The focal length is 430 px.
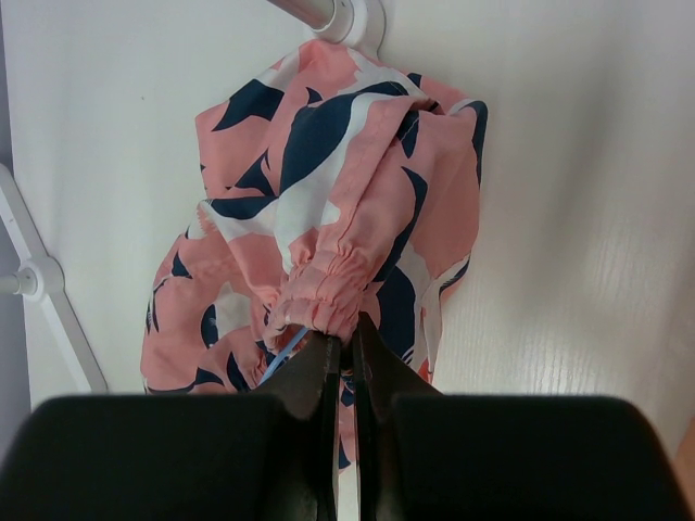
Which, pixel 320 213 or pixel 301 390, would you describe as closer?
pixel 301 390

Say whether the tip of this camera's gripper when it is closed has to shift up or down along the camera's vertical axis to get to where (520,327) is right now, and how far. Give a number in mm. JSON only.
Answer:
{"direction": "down", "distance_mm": 26}

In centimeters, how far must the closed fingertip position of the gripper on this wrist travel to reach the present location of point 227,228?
12.2

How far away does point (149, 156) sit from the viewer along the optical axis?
1.495 feet

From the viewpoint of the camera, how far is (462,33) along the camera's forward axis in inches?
11.83

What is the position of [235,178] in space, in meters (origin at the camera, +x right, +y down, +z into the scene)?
(-0.102, -0.075, 0.369)

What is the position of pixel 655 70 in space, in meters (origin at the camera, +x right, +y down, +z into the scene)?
(0.184, -0.118, 0.255)

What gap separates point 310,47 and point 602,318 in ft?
0.920

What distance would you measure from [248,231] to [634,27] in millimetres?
263

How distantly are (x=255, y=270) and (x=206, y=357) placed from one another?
112mm

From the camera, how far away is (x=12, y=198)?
1.861ft

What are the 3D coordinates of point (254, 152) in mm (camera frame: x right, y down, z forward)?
(-82, -95, 359)

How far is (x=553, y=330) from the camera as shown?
11.72 inches

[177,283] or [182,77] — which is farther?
[182,77]

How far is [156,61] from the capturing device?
1.425ft

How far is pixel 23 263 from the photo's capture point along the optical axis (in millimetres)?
548

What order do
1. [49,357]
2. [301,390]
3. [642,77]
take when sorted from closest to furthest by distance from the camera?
1. [301,390]
2. [642,77]
3. [49,357]

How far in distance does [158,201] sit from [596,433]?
49.0cm

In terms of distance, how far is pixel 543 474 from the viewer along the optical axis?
30 millimetres

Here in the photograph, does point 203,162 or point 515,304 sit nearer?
point 515,304

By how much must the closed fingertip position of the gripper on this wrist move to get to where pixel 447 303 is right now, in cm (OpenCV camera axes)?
(7.6, 1.0, 18.0)

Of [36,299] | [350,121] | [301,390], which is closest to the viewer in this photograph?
[301,390]

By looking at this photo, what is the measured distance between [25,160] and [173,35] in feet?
1.015

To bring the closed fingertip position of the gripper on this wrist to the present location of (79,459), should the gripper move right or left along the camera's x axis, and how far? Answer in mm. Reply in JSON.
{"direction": "left", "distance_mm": 18}

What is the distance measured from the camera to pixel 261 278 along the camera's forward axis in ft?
0.743

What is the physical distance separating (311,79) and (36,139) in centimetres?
44.6

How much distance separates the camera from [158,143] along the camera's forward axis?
44.7 centimetres
